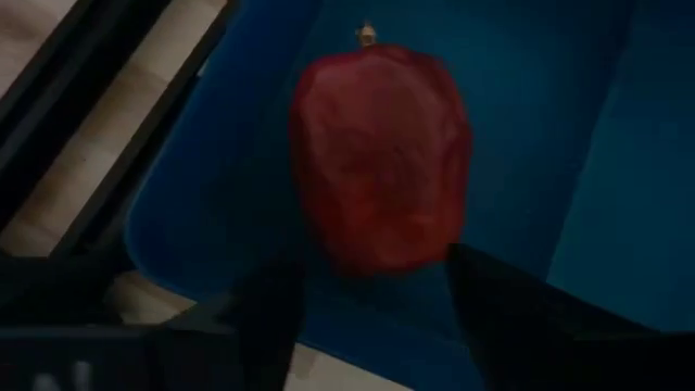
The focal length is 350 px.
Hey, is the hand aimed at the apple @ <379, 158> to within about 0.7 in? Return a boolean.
False

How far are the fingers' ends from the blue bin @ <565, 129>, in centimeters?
About 14.4 cm from the blue bin @ <565, 129>.

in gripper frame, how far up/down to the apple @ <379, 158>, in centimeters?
The gripper should go 3.1 cm up.

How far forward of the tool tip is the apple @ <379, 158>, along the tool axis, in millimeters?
Approximately 7 mm.

